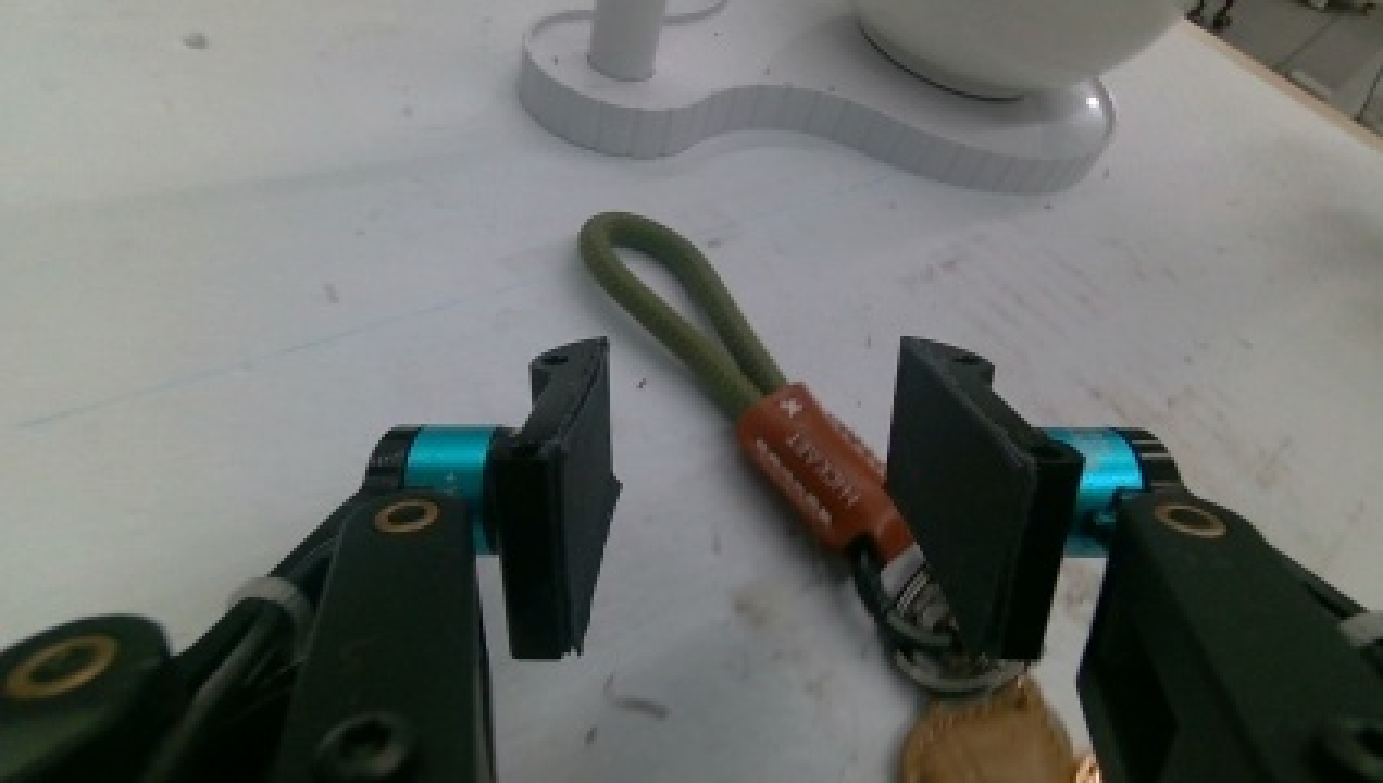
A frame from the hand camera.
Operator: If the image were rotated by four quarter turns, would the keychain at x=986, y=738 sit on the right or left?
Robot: Right.
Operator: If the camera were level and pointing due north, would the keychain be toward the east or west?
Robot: East.
